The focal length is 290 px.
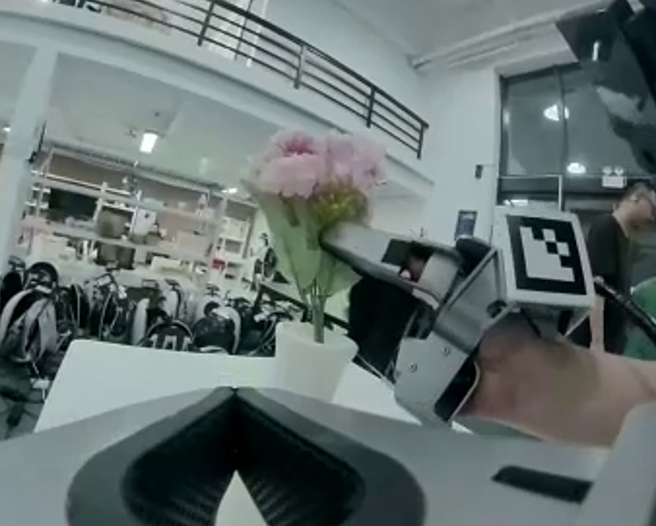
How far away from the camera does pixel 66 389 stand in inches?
11.36

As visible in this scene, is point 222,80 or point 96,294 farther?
point 222,80

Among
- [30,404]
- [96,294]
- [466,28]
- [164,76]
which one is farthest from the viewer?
[466,28]

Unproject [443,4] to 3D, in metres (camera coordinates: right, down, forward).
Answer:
(2.189, -4.059, 3.960)

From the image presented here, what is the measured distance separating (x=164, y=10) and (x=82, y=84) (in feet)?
4.159

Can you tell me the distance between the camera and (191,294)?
2525mm

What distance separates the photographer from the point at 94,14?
61.33 inches

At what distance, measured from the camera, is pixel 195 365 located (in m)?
0.531

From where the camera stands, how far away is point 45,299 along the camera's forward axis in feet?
3.803

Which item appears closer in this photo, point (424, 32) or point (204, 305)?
point (204, 305)

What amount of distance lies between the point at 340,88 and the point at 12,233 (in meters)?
4.302

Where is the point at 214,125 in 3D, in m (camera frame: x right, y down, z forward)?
(-1.380, -1.803, 3.354)

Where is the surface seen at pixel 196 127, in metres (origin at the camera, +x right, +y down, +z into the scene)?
(-1.705, -1.895, 3.500)

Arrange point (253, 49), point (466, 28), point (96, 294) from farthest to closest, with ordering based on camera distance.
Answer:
point (466, 28) > point (253, 49) > point (96, 294)

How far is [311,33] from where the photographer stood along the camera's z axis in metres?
3.480

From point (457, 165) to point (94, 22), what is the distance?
5001 millimetres

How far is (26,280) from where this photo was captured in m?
1.385

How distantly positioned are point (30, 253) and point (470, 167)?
583.9 centimetres

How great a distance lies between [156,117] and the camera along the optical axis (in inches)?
128.10

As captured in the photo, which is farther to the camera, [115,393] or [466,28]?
[466,28]

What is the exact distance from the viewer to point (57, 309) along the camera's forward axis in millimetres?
1358

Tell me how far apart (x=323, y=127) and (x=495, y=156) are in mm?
2572

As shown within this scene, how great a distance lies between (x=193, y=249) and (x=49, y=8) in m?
2.801
